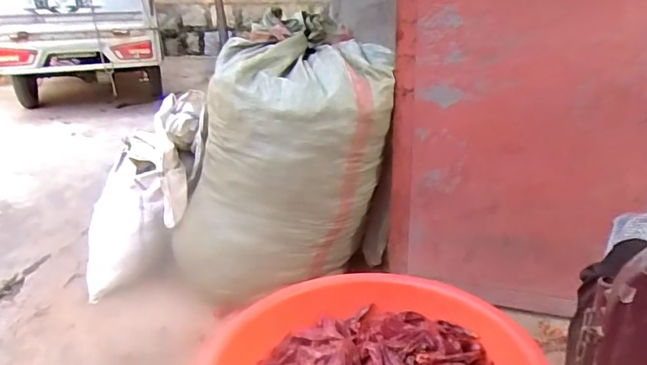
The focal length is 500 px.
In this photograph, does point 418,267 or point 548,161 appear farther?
point 418,267

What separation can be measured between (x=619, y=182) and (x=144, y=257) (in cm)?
125.7

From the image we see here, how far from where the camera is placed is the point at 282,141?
119.4cm

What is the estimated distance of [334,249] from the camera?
136.0 cm

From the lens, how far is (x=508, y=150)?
118.5 centimetres

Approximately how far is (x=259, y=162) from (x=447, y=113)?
18.28 inches

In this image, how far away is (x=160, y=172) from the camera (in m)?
1.395

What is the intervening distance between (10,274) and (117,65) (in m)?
1.510

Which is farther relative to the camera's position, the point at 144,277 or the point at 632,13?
the point at 144,277

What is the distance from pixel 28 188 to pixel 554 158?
75.38 inches

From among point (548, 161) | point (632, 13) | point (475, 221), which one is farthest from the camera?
point (475, 221)

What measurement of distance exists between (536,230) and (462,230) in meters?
0.180

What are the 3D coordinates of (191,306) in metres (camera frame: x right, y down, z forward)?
(-0.351, 0.329, 1.329)

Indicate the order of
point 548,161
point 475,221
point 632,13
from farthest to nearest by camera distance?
point 475,221, point 548,161, point 632,13

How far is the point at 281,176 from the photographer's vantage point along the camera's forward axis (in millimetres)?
1218

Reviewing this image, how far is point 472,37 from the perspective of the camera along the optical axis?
1.115 metres

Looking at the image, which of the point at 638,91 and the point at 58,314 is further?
the point at 58,314

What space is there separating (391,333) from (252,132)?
559mm

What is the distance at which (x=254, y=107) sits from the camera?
3.891 feet

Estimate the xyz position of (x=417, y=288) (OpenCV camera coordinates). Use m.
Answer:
(0.204, 0.231, 1.089)

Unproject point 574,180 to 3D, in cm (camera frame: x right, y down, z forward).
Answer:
(58.5, -0.5, 116.8)

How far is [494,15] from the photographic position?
1096 millimetres

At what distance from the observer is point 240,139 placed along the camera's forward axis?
1.221 meters
